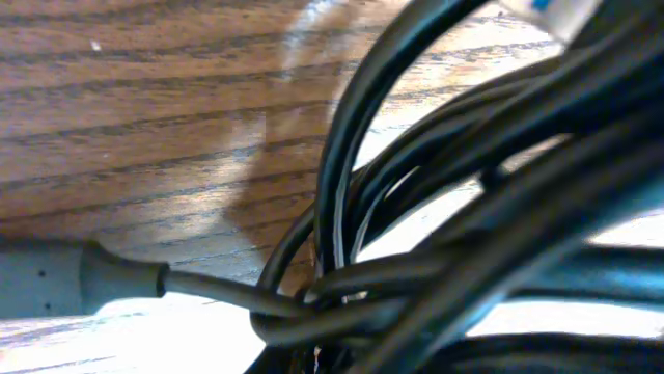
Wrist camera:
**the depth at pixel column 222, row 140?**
Close to 6.8 cm.

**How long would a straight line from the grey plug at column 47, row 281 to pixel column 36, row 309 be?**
I get 0.8 cm.

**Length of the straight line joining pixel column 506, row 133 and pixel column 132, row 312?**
About 8.9 cm.

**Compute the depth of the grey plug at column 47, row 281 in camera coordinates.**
Looks like 6.7 cm.

